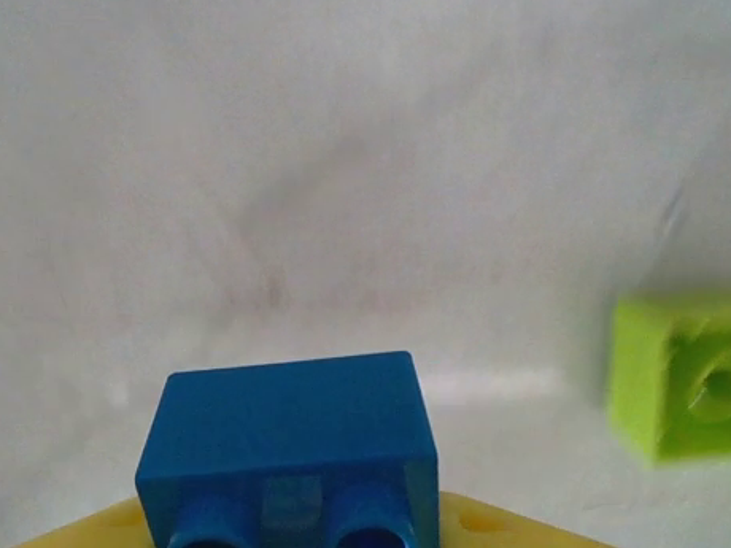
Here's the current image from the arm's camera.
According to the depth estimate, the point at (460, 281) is 144mm from the camera.
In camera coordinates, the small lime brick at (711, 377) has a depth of 135mm.
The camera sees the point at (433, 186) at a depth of 139mm.
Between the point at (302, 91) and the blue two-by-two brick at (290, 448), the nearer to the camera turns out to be the blue two-by-two brick at (290, 448).
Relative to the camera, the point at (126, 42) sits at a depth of 124mm.
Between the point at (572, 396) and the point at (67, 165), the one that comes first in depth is the point at (67, 165).
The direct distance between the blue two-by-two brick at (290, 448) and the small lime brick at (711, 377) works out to 104mm.
